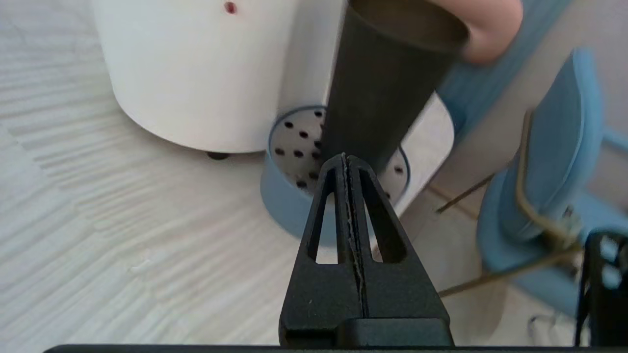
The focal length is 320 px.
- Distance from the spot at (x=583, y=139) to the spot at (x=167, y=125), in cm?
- 65.5 cm
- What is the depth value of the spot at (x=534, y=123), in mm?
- 835 mm
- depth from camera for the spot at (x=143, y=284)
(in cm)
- 22.5 cm
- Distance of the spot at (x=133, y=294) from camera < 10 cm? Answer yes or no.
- No
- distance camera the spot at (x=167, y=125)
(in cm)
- 27.7 cm
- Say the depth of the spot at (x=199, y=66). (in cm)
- 23.3 cm
